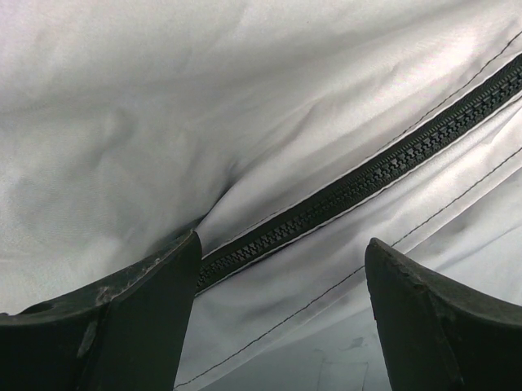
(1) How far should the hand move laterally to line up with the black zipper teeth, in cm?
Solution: right by 6.5 centimeters
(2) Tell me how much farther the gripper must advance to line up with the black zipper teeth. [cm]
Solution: roughly 3.1 centimeters
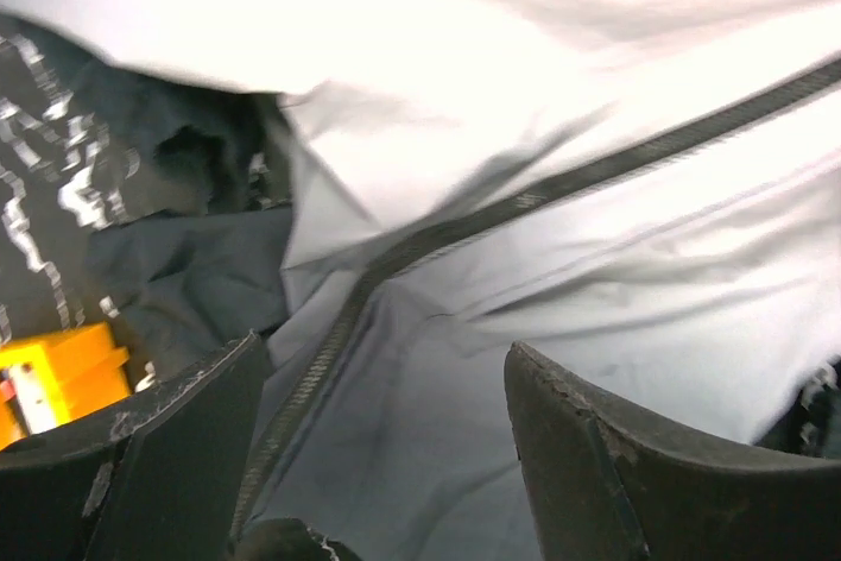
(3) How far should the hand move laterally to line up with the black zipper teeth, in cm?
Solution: right by 13.8 centimeters
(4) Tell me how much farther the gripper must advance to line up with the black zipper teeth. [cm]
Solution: roughly 13.0 centimeters
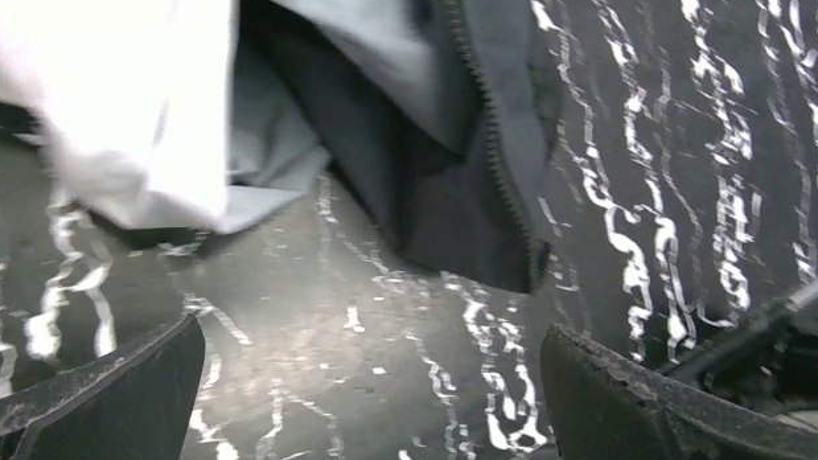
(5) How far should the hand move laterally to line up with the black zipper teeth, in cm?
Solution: right by 5.5 centimeters
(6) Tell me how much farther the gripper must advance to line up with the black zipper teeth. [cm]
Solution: roughly 10.4 centimeters
